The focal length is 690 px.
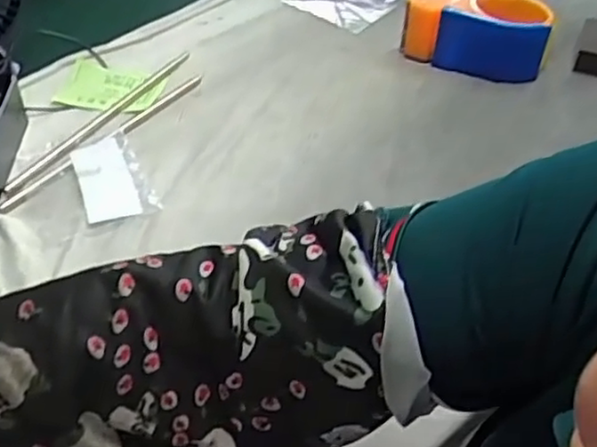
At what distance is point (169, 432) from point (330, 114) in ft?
1.384

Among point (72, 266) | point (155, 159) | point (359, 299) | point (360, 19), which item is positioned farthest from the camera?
point (360, 19)

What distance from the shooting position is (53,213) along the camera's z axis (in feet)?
1.772

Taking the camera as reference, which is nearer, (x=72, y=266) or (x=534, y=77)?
(x=72, y=266)

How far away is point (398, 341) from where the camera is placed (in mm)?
249

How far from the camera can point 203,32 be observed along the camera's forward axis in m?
0.765

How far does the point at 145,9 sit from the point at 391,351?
3.124ft

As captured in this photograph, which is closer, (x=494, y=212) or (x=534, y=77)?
(x=494, y=212)

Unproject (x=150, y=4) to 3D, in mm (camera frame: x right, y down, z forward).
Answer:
(-229, -339, 1069)

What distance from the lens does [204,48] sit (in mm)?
745

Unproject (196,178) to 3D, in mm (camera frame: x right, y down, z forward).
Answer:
(-85, -38, 576)

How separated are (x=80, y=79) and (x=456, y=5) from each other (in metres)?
0.380

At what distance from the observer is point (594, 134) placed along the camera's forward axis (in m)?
0.655

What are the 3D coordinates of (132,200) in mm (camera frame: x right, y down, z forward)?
(-132, -18, 550)

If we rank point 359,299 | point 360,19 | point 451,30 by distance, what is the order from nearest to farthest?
1. point 359,299
2. point 451,30
3. point 360,19

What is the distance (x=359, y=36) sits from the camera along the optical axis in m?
0.768

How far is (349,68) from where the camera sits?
72.2 cm

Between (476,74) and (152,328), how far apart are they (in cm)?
52.3

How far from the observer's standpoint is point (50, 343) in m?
0.266

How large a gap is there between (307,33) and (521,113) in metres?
0.263

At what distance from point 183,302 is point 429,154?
397mm

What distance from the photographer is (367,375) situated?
0.255 metres

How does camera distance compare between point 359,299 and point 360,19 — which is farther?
point 360,19
